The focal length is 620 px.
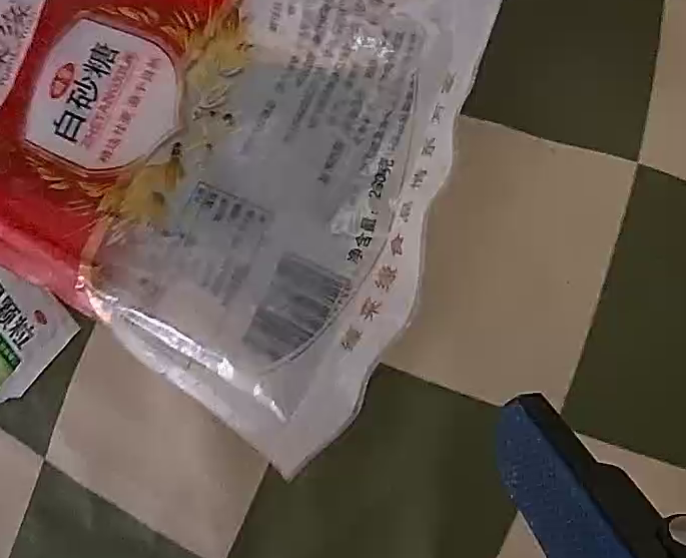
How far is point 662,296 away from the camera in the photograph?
16.5 centimetres

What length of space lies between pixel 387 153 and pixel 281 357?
0.07m

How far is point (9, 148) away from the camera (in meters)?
0.21

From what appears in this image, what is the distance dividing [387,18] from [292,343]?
4.19 inches

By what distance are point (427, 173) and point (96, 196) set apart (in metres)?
0.11

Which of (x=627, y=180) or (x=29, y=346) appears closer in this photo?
(x=627, y=180)

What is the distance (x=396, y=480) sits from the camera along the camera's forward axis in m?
0.17

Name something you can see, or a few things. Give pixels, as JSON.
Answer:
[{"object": "red-and-clear sugar bag", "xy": [204, 144]}]

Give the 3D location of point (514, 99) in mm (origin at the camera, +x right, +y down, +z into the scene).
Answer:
(54, -54, 181)

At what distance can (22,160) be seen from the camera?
20.9 cm

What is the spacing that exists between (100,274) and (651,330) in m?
0.17

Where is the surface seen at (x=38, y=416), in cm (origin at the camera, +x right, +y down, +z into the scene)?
(-10.5, 5.1, 19.5)

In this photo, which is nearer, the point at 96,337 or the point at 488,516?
the point at 488,516

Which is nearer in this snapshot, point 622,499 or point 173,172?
point 622,499

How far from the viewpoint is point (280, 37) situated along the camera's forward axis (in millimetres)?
197

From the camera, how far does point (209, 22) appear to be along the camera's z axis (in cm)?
20.3

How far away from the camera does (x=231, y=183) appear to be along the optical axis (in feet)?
0.63

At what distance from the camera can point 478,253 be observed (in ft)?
0.58
